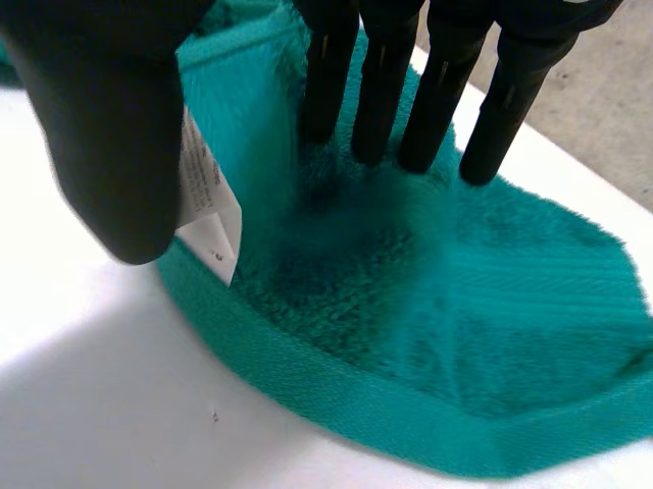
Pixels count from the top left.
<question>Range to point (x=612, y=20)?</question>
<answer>51.7 centimetres</answer>
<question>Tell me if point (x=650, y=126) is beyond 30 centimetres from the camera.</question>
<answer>Yes</answer>
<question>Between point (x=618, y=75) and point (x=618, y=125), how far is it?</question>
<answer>6.5 centimetres</answer>
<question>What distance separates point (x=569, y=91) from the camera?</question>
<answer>56.7 centimetres</answer>
